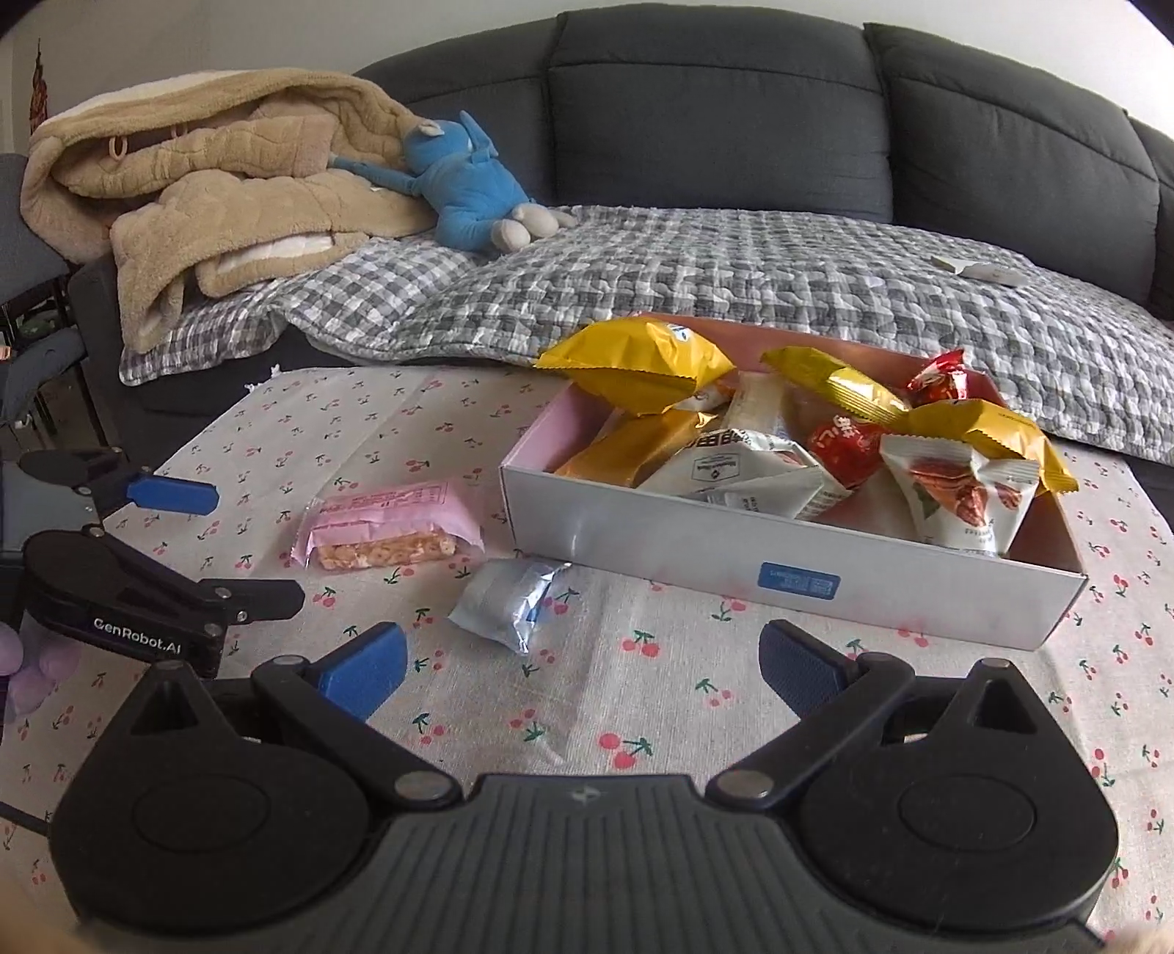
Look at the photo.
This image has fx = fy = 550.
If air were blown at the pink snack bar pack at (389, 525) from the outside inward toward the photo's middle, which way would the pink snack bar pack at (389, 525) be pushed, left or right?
right

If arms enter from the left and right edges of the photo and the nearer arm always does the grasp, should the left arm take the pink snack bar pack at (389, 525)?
yes

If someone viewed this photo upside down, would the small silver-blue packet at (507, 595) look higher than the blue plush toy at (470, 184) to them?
yes

